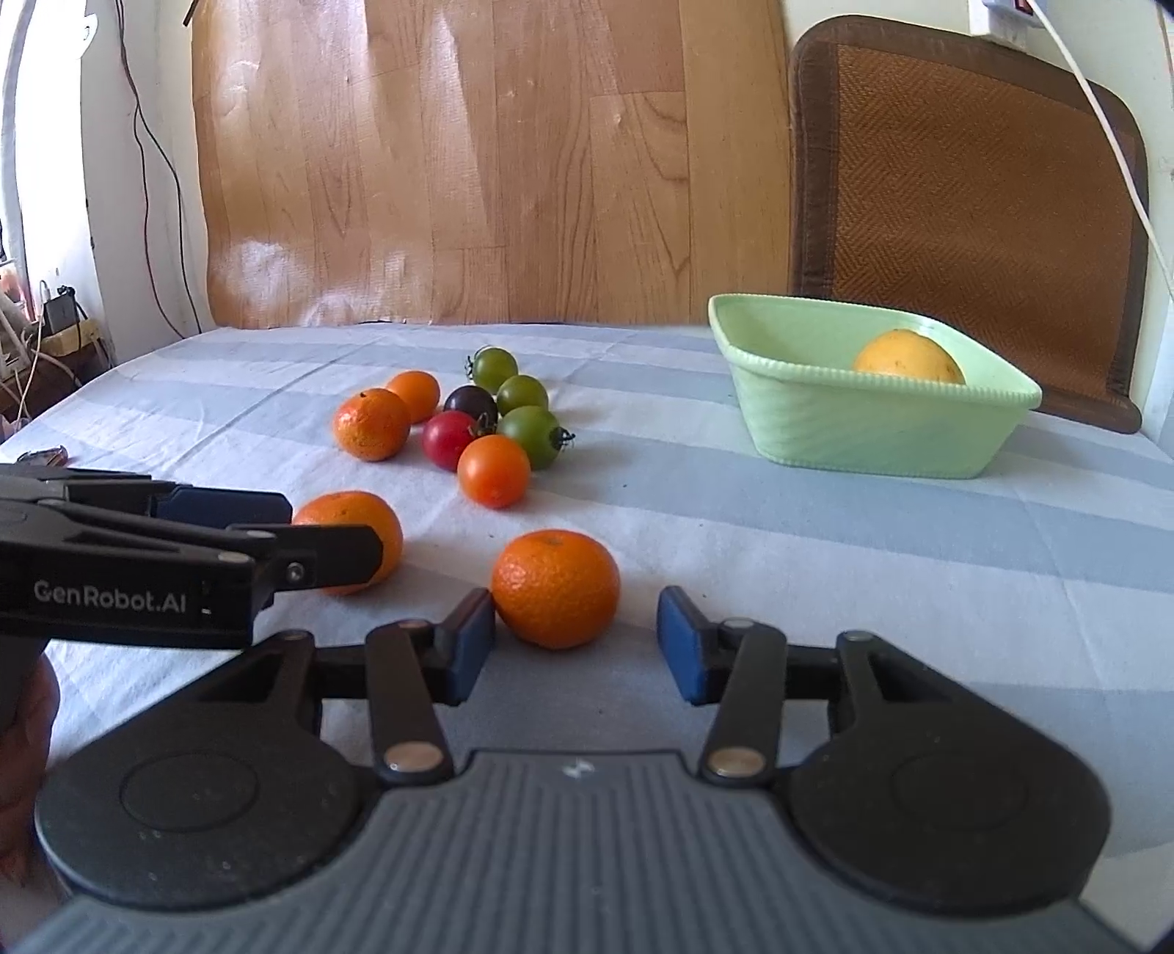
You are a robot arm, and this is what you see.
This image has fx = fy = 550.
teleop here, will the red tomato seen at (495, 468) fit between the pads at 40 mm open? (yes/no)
Yes

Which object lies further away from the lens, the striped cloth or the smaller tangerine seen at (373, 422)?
The smaller tangerine

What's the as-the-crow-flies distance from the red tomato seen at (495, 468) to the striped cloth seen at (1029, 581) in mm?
221 mm

